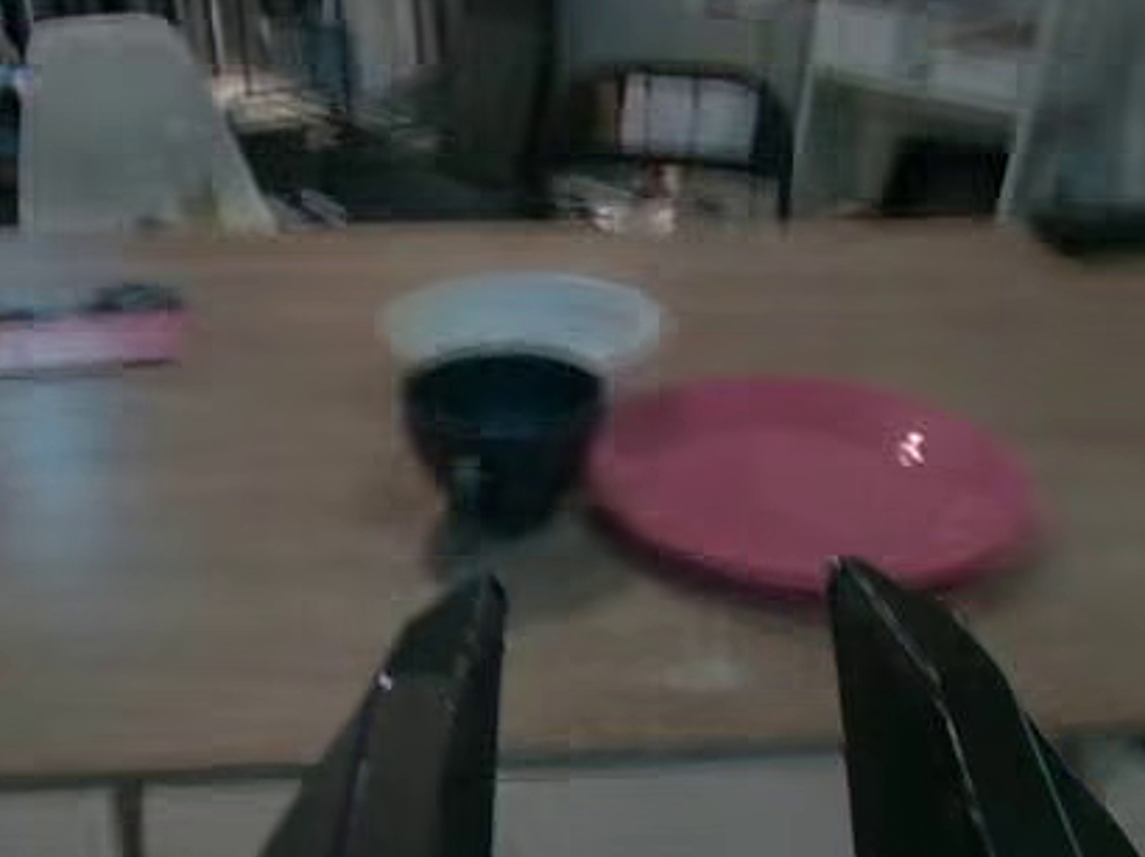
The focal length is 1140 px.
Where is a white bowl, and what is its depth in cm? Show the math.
Location: (599, 325)
Opposite edges: (384, 314), (660, 326)
Span in pixels = sqrt((660 - 384)^2 + (326 - 314)^2) = 276 px
Physical span: about 14.6 cm
Depth = focal length * physical span / span in pixels = 1140 * 14.6 / 276 = 60.3 cm
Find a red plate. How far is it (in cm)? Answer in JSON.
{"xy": [752, 481], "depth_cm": 53.5}
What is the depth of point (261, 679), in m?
0.41
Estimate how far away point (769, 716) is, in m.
0.39
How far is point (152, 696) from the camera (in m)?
0.40
